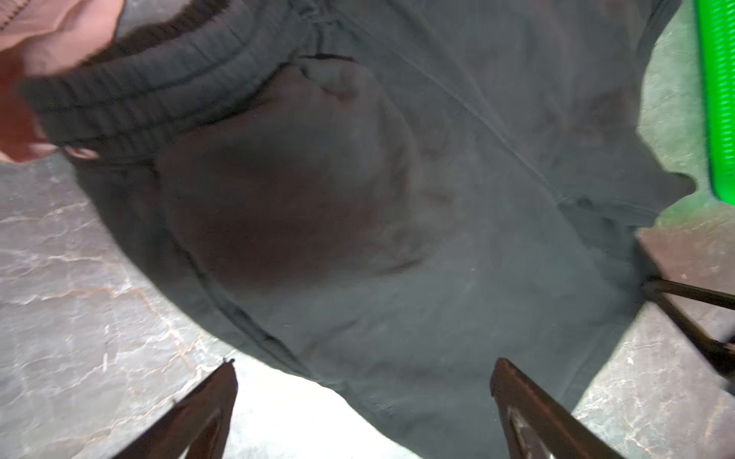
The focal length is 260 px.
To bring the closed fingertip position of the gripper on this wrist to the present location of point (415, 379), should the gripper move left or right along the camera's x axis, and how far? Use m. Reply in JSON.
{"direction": "right", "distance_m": 0.040}

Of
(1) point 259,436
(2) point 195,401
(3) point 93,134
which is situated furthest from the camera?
(1) point 259,436

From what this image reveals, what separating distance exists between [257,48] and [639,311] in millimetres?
424

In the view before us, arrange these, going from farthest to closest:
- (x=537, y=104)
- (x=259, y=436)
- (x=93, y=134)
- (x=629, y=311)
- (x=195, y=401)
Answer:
(x=629, y=311) → (x=537, y=104) → (x=259, y=436) → (x=93, y=134) → (x=195, y=401)

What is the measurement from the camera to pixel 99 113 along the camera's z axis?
5.61 inches

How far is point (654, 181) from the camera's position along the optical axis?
8.88 inches

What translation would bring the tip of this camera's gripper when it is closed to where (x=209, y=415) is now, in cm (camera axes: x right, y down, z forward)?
(-4.6, 0.3, -1.6)

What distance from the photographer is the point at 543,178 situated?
0.221 metres

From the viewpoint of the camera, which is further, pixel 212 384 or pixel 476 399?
pixel 476 399

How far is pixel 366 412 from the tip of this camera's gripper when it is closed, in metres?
0.133

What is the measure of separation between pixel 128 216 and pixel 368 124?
0.158 meters

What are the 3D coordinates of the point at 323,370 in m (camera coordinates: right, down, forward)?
(-0.029, 0.094, 0.183)

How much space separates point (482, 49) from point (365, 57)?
0.094 m

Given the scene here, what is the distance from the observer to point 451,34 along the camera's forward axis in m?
0.189

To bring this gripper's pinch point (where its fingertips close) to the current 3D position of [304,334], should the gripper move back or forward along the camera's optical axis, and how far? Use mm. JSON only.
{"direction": "forward", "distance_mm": 85}

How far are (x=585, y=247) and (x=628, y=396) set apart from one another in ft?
0.644

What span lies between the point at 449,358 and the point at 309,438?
0.120 metres

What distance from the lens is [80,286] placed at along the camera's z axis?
6.01 inches

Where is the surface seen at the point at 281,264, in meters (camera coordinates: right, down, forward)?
(-0.055, 0.022, 0.170)

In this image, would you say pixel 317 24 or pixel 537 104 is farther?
pixel 537 104

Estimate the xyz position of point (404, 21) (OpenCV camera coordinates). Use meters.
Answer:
(0.028, -0.134, 0.179)

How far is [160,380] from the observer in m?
0.164

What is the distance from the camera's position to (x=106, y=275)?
0.513 ft

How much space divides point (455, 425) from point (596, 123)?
0.894ft

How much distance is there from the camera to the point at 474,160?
202 millimetres

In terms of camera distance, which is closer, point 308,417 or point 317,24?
point 317,24

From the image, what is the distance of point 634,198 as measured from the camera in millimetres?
224
